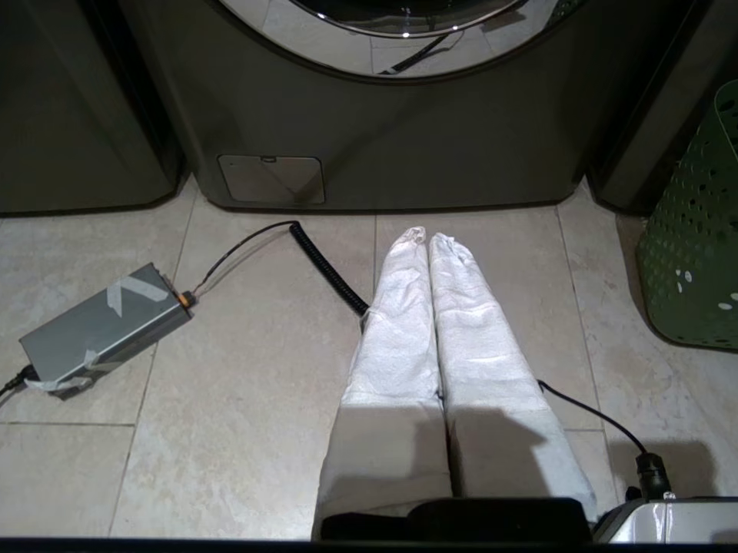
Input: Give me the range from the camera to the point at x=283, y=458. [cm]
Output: 69.0
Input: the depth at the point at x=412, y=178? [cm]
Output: 81.1
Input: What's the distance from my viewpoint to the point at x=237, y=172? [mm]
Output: 805
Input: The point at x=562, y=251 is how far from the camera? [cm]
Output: 85.9
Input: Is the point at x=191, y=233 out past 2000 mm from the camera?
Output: No.
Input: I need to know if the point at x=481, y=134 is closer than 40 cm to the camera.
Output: No.
